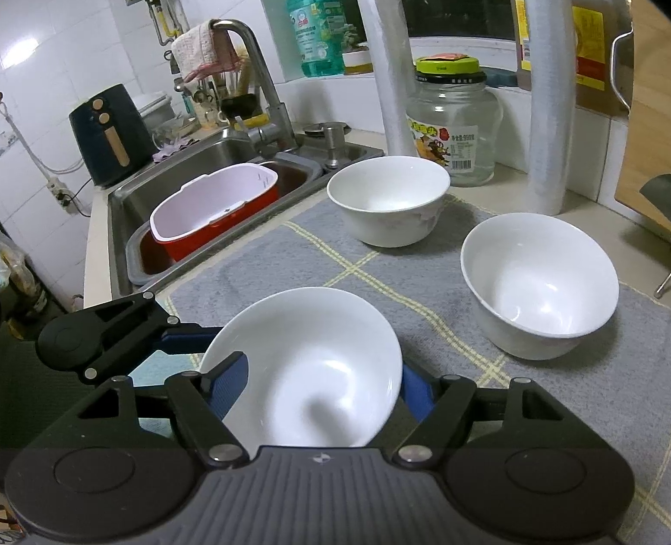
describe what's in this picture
A black gripper is at a white bowl on a grey cloth, with two more white bowls, a glass jar and a kitchen sink behind it.
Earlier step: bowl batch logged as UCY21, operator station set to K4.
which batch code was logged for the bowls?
The bowl batch was logged as UCY21.
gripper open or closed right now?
Open, around a bowl
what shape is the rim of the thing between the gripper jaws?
Its rim is round.
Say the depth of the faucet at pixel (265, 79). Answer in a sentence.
The camera is separated from the faucet at pixel (265, 79) by 48.2 cm.
